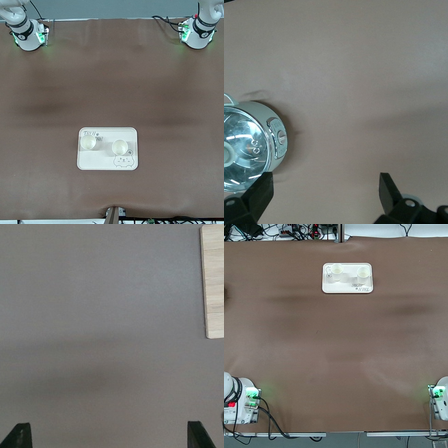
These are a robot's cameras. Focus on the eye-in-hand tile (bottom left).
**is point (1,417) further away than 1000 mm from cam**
no

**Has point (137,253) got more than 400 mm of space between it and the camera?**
yes

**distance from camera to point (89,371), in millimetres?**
605 mm

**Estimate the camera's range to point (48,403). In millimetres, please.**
622 mm

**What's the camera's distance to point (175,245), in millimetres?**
554 mm

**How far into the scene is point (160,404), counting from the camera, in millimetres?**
601 mm

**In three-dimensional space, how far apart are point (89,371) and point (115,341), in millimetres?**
91 mm

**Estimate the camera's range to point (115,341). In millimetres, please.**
591 mm

